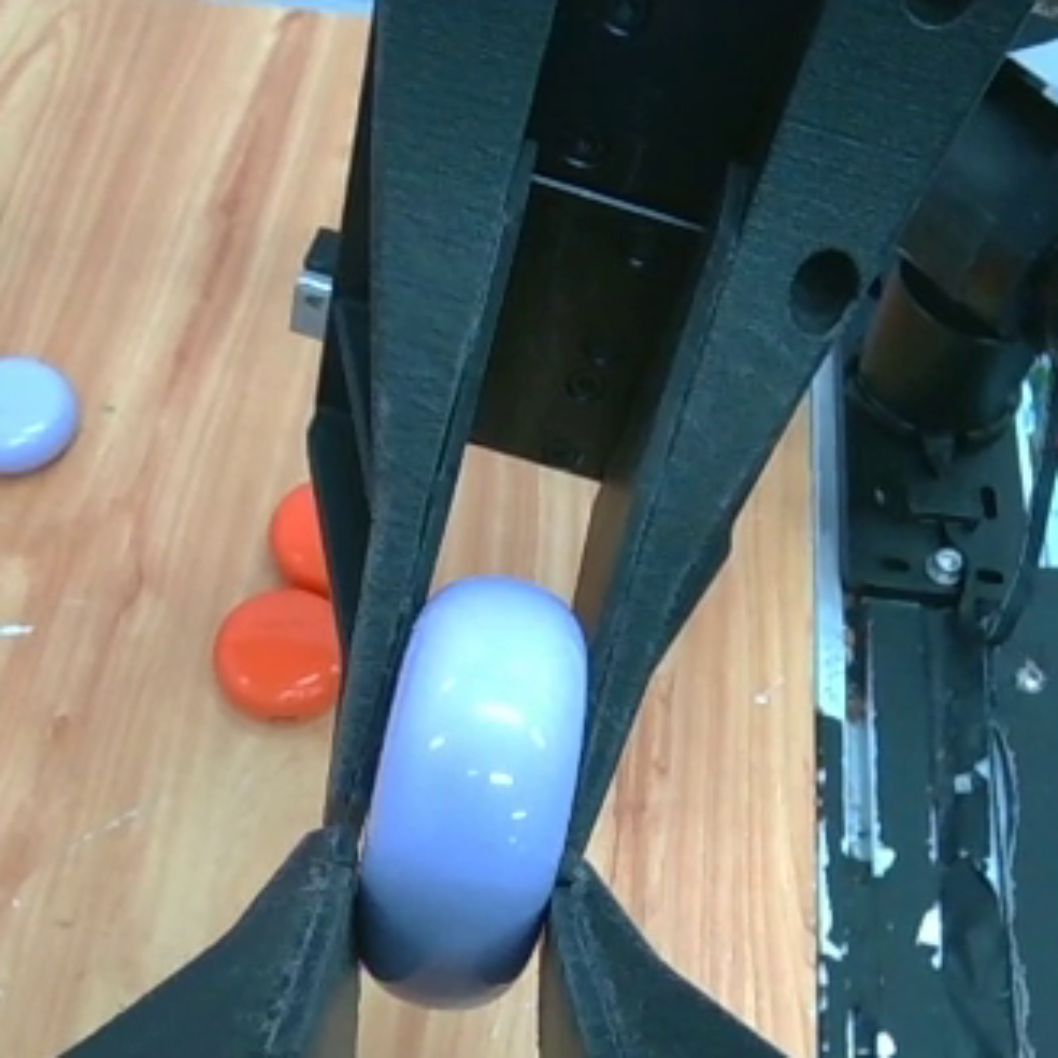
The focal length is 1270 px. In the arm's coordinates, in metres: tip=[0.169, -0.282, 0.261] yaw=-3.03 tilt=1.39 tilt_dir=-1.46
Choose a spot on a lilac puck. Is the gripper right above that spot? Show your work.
Lilac puck: pixel (469, 824)
Going straight down, the gripper lands at: (449, 871)
Offset right in the image ~ 0.002 m
Offset up in the image ~ -0.005 m (measured parallel to the ground, though from here the point appears above the landing spot)
Image right, in the arm's axes = (cos(yaw), sin(yaw)) = (cos(-3.03), sin(-3.03)) = (-0.994, -0.111)
Image up, in the arm's axes = (-sin(yaw), cos(yaw)) = (0.111, -0.994)
Move = offset right * image right + offset up * image up = 0.002 * (-0.994, -0.111) + (-0.005) * (0.111, -0.994) = (-0.003, 0.005) m
New position = tip + move = (0.169, -0.282) + (-0.003, 0.005) = (0.166, -0.277) m
Length of the move = sqrt((-0.003)**2 + 0.005**2) = 0.006 m
Lined up (within 0.02 m)? 0.006 < 0.02, so yes
